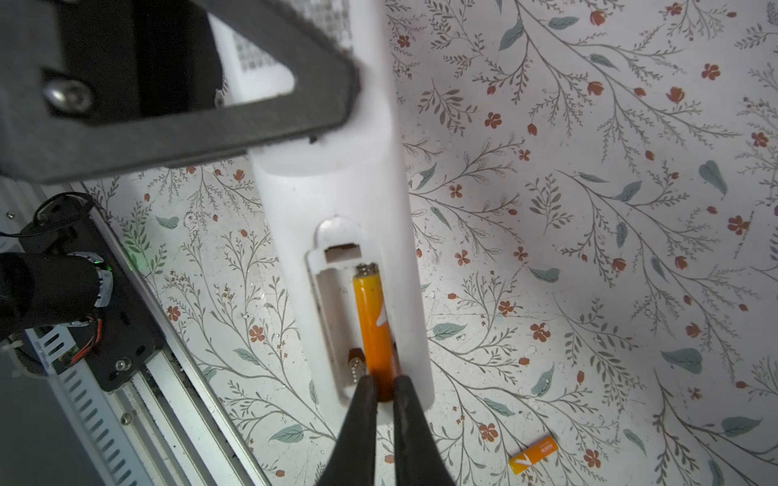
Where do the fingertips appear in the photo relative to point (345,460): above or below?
In the photo, the fingertips are above point (345,460).
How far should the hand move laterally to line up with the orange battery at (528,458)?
12.3cm to the right or so.
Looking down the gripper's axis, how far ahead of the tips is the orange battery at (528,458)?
About 6.4cm along the axis.
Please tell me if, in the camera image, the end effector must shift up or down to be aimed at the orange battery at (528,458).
Go down.
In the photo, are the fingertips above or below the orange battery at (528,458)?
The fingertips appear above the orange battery at (528,458) in the photo.
